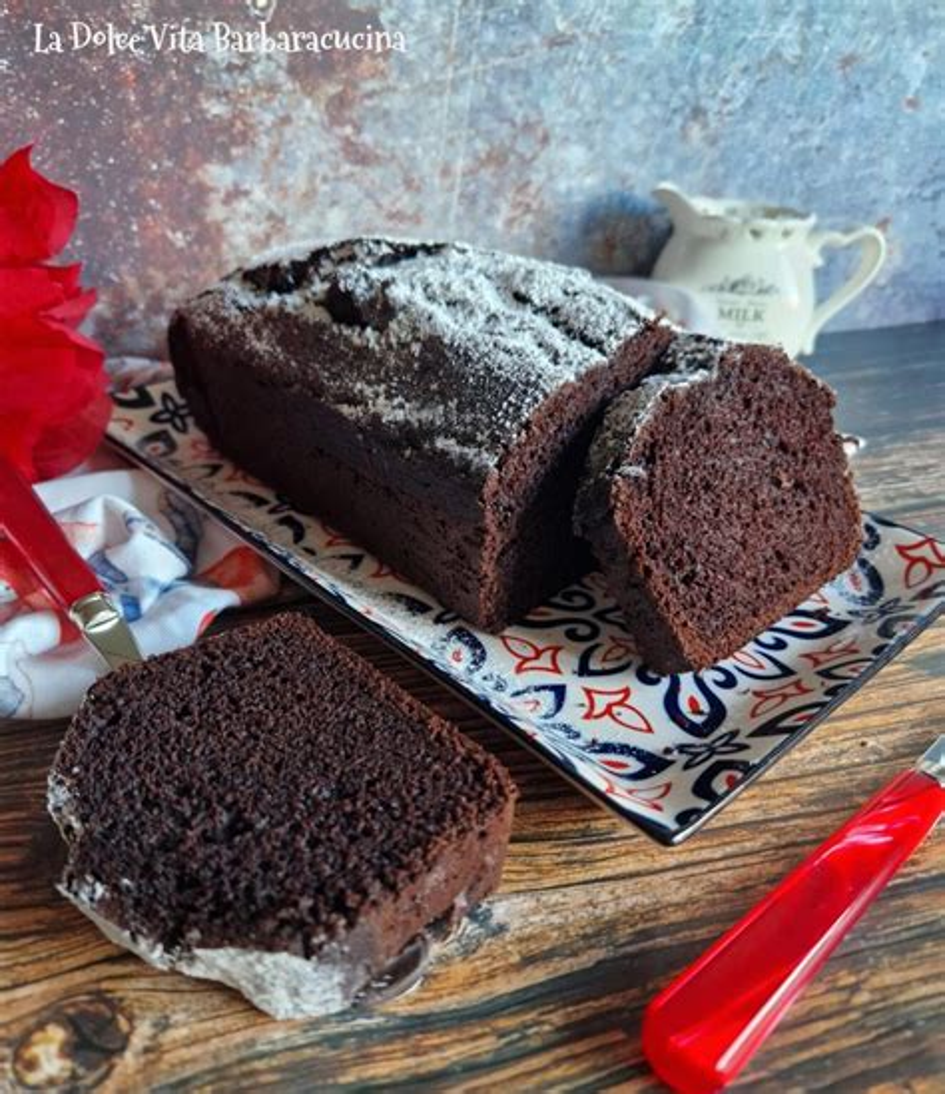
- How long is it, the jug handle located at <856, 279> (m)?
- 0.064 meters
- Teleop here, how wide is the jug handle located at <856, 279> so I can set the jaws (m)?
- 0.033 meters
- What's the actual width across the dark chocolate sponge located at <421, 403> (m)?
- 0.111 meters
